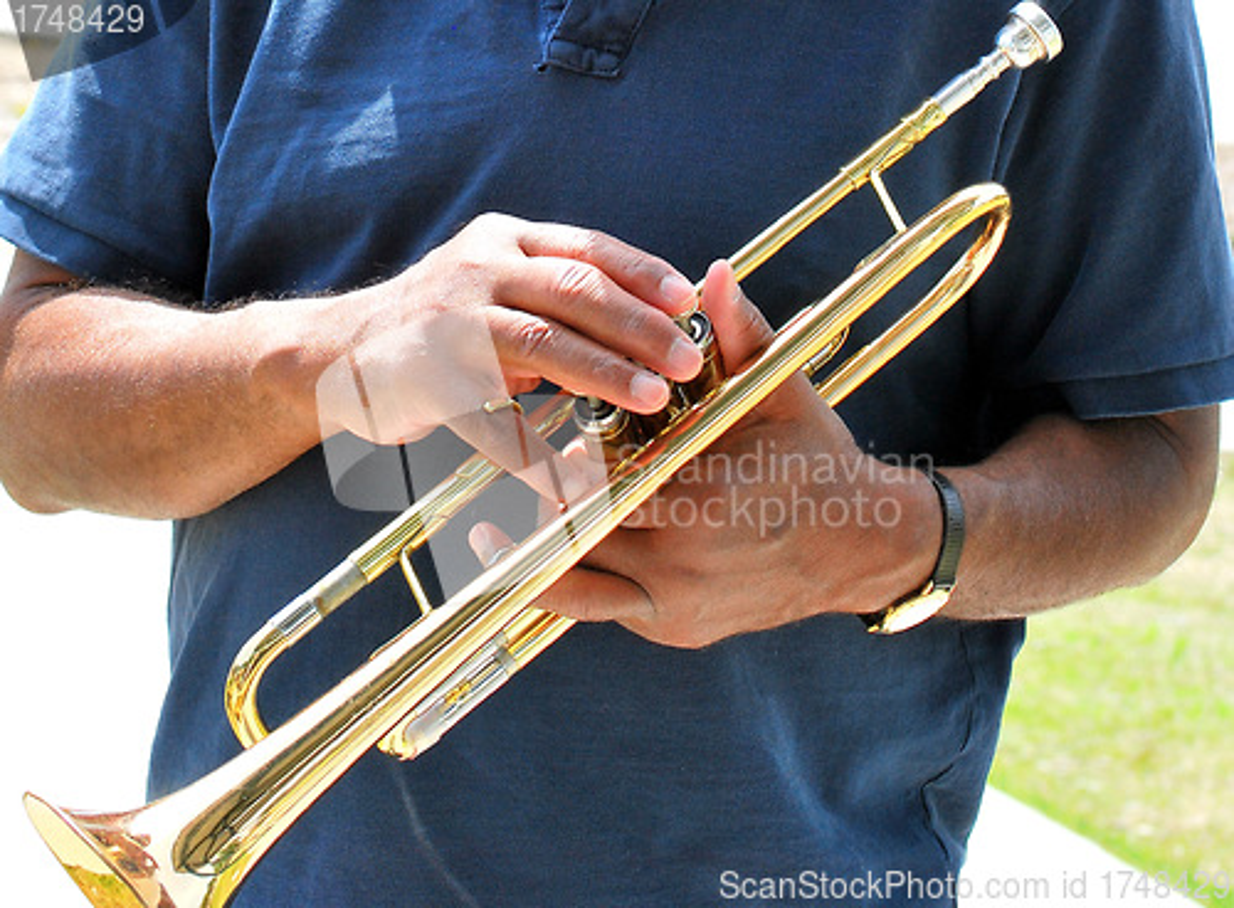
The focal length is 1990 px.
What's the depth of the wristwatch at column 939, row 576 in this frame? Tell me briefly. The wristwatch at column 939, row 576 appears at a camera distance of 84.2 cm.
